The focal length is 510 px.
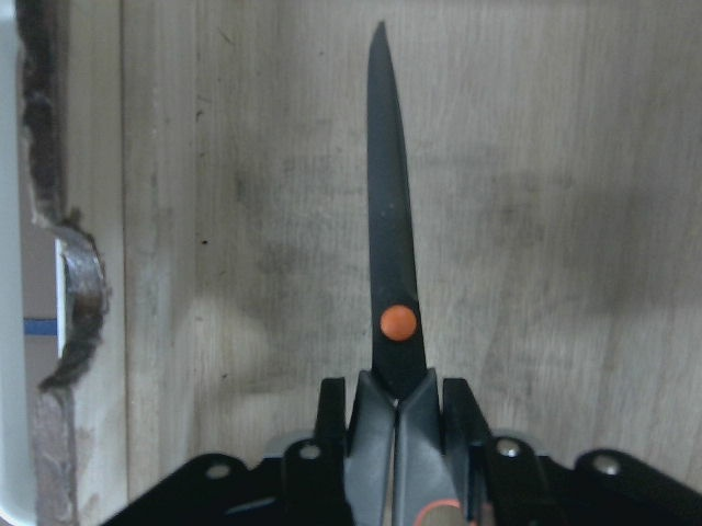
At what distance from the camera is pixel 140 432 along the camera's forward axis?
0.509 ft

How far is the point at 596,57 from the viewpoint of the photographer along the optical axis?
17.4cm

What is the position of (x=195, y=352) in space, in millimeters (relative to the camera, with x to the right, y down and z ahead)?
(-59, 33, 187)

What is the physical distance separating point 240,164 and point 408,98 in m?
0.063

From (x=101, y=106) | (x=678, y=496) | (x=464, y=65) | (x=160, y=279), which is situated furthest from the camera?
(x=464, y=65)

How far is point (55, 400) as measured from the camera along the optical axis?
0.125 m

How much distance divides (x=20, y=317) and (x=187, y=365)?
54mm

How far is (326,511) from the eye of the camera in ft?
0.286

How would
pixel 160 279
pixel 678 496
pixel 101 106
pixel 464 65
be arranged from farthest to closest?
pixel 464 65 > pixel 160 279 > pixel 101 106 > pixel 678 496

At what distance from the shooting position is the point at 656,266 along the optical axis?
0.185 meters

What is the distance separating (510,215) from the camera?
0.181 metres

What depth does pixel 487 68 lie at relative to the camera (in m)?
0.175

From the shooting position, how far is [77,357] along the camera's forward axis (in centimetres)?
13.3

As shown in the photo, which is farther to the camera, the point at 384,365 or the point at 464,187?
the point at 464,187

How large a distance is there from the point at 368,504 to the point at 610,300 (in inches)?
4.46

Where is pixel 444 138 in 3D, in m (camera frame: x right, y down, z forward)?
(0.031, -0.043, 0.177)

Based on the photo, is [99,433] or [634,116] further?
[634,116]

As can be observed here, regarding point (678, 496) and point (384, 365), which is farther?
point (384, 365)

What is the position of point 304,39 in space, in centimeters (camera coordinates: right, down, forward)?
(-1.8, -7.6, 17.3)

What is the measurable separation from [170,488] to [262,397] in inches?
3.47

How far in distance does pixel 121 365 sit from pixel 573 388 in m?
0.157

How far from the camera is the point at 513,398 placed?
0.624ft

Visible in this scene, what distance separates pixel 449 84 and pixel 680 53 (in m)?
0.081
